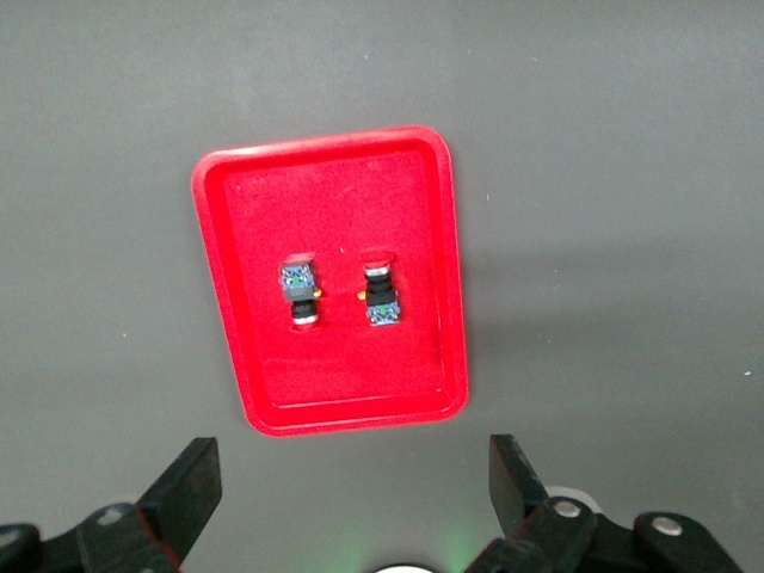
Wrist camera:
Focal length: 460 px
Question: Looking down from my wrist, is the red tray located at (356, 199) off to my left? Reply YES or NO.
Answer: YES

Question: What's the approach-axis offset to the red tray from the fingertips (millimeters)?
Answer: 347

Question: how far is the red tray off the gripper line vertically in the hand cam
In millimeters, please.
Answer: up by 131

